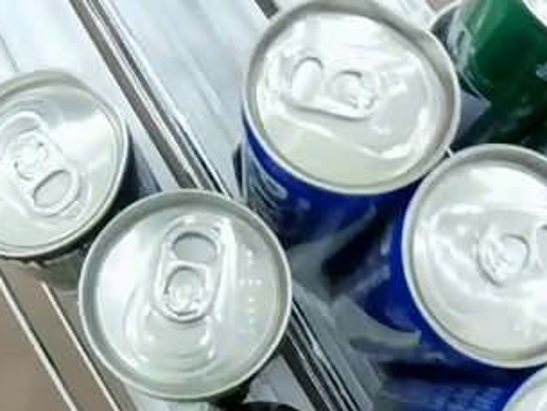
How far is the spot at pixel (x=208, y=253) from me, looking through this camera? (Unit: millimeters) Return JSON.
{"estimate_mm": 146}

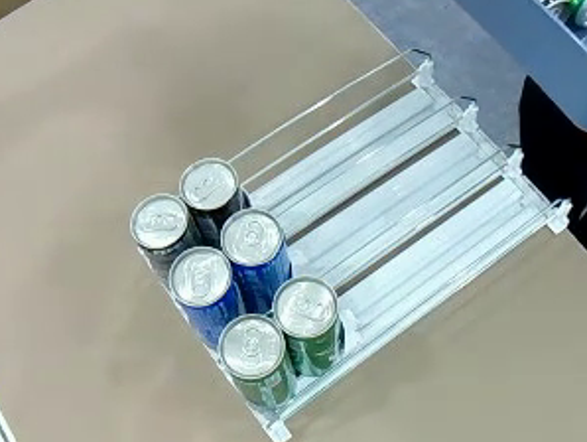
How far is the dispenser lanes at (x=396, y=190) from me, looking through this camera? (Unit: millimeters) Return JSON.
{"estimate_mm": 741}

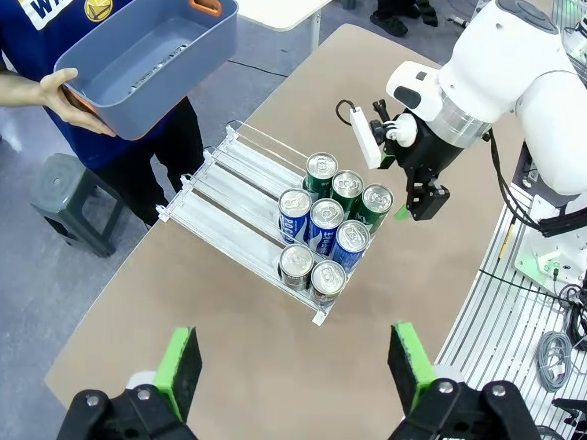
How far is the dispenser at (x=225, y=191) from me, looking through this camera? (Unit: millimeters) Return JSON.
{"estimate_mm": 713}

